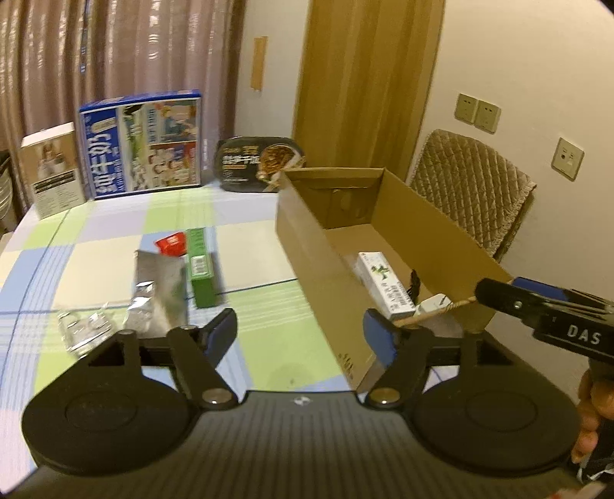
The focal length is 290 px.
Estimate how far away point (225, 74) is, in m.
1.258
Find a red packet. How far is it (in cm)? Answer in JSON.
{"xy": [173, 245], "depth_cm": 43.6}
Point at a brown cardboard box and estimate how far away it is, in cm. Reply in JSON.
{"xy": [333, 213], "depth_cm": 54.8}
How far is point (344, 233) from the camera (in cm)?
56.2
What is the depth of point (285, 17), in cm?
69.7
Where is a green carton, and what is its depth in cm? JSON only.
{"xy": [201, 276], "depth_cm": 34.5}
